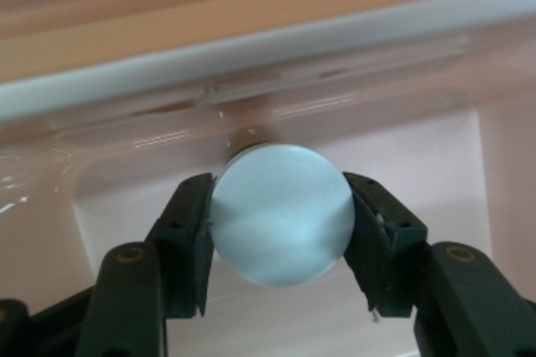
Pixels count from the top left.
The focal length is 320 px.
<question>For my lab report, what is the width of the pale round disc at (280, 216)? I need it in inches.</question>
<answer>About 1.5 inches</answer>
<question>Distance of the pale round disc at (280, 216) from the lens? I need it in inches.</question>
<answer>About 3.4 inches</answer>
